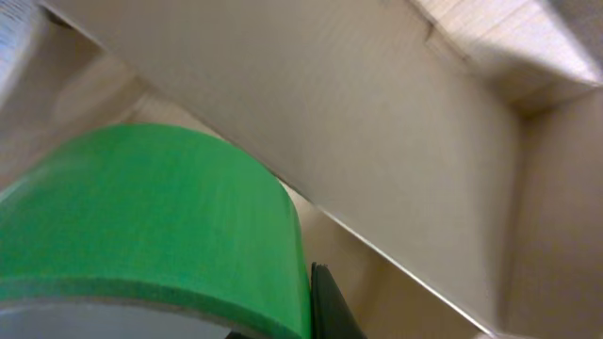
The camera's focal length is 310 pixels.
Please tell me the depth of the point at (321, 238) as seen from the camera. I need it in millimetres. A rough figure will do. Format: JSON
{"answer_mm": 213}
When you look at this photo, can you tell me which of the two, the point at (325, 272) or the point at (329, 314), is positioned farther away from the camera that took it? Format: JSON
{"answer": "point at (325, 272)"}
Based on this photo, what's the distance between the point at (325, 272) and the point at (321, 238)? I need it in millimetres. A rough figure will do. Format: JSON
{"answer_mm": 129}
